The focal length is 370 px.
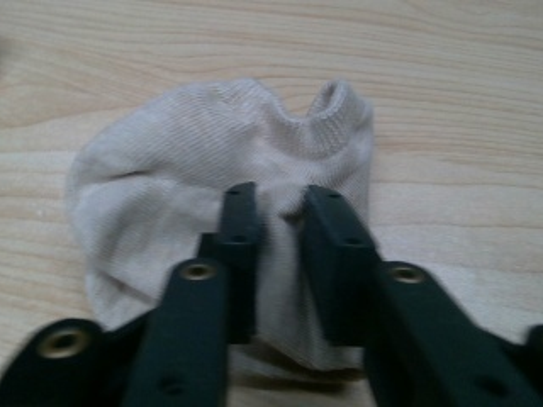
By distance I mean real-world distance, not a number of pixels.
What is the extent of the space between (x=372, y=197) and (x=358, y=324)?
5.9cm

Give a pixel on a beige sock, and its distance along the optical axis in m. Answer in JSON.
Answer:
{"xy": [172, 185], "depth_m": 0.099}

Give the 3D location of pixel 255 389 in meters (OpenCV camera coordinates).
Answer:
(-0.004, 0.043, 0.084)

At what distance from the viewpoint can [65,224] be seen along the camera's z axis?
11.9cm

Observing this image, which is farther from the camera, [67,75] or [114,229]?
[67,75]

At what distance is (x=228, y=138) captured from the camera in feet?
0.347

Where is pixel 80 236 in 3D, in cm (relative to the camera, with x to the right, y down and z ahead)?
(-4.8, 0.8, 9.0)

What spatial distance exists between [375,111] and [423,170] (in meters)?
0.031

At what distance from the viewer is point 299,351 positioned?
82mm

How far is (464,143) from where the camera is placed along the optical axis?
0.145 meters

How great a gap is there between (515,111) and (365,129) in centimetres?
7.4

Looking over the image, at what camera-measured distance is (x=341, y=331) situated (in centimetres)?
7.7

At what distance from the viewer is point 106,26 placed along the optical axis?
16.9 cm

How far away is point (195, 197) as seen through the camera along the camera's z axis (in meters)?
0.100

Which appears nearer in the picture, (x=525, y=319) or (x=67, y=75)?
(x=525, y=319)

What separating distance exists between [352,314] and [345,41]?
0.448 feet

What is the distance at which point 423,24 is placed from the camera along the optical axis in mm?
179

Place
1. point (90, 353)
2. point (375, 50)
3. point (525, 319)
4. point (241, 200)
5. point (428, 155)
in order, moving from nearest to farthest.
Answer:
point (90, 353), point (241, 200), point (525, 319), point (428, 155), point (375, 50)
